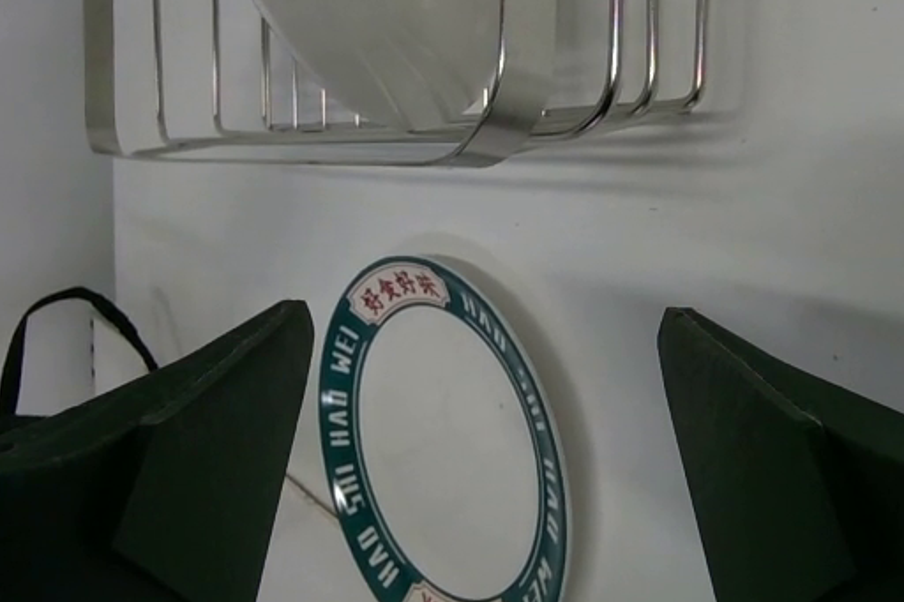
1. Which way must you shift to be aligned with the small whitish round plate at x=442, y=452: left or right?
Left.
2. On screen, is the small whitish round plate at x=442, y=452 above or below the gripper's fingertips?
Below.
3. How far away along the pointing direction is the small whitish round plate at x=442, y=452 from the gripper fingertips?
0.046 meters.
